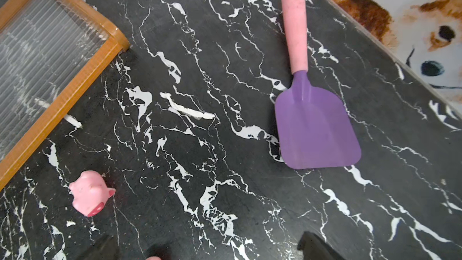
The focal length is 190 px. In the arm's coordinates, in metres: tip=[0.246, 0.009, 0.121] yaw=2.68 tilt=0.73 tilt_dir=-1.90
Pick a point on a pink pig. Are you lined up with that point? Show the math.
Pink pig: pixel (91, 192)
Spot straight below the gripper: (223, 214)
Offset right in the picture ~ -0.130 m
Offset up in the picture ~ 0.019 m
Picture right, in the arm's axes = (cos(yaw), sin(yaw)) = (cos(2.68), sin(2.68)) = (-0.895, 0.445)
Picture up, in the arm's axes = (-sin(yaw), cos(yaw)) = (-0.445, -0.895)
Move = offset right * picture right + offset up * picture up = -0.130 * (-0.895, 0.445) + 0.019 * (-0.445, -0.895) = (0.108, -0.075) m
Target = tip + move = (0.246, 0.009) + (0.108, -0.075) = (0.354, -0.066) m
Length of the move = sqrt(0.108**2 + (-0.075)**2) = 0.131 m
Lined up (within 0.02 m)? 0.131 >= 0.02, so no
